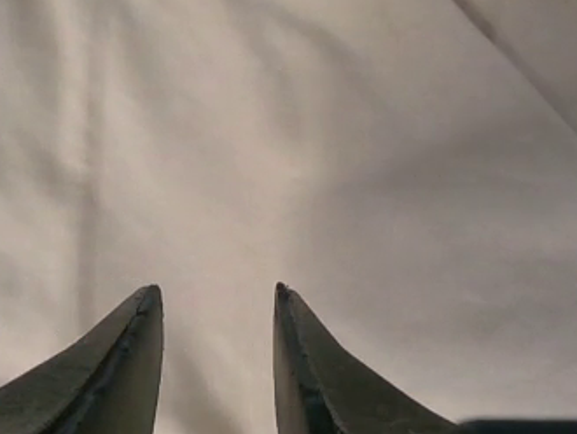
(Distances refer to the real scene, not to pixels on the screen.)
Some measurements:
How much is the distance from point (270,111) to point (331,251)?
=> I'd say 1.8 in.
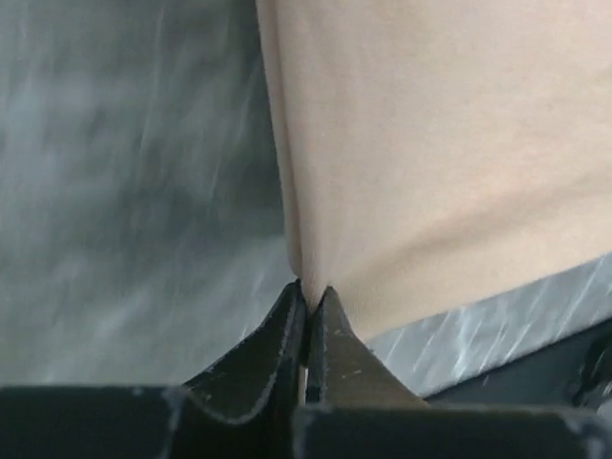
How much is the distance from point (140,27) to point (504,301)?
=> I'd say 9.4 in.
